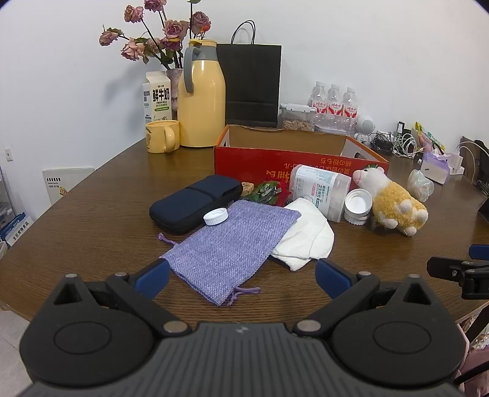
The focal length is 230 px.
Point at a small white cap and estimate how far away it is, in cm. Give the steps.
Location: (216, 216)
Opposite edges: (204, 221), (227, 212)
Apparent span = √((227 − 204)² + (221 − 212)²) = 25 px
Real span ≈ 2.9 cm
Distance from the camera = focal length × real span / apparent span = 230 × 2.9 / 25 = 26.7 cm
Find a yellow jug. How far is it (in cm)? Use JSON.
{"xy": [201, 84], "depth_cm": 53.2}
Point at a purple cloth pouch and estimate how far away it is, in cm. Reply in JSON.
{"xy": [219, 256], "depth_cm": 22.8}
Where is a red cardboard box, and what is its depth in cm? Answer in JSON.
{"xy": [252, 154], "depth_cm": 36.5}
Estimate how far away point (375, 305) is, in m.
0.082
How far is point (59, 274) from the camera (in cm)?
18.9
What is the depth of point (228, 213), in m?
0.292
